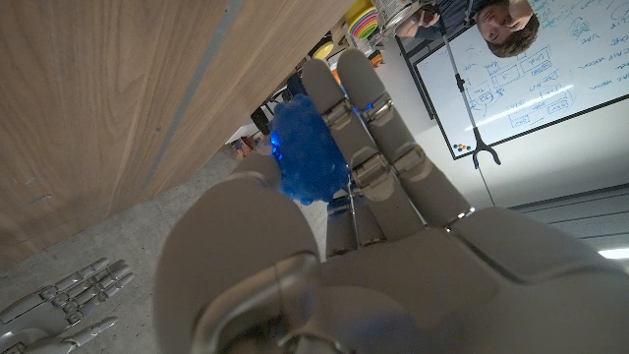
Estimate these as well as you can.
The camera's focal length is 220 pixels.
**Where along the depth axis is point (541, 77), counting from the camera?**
About 137.3 cm

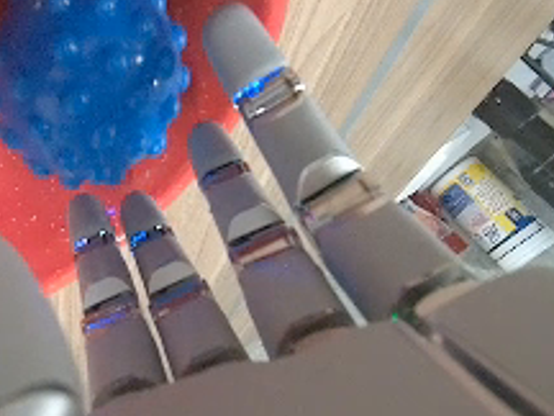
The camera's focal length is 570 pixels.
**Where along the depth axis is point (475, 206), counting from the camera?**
About 135.1 cm

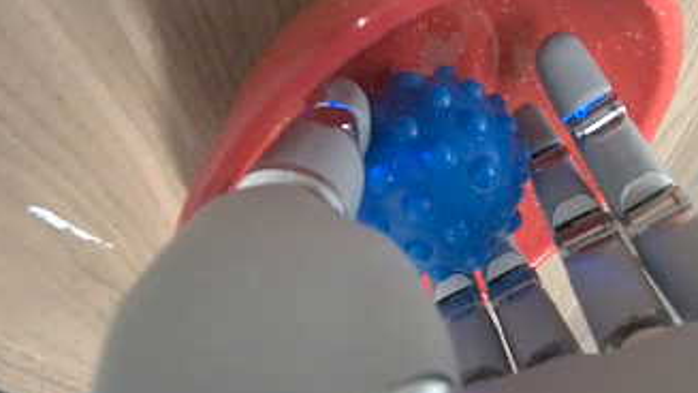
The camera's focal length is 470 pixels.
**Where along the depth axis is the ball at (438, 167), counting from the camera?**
About 11.9 cm

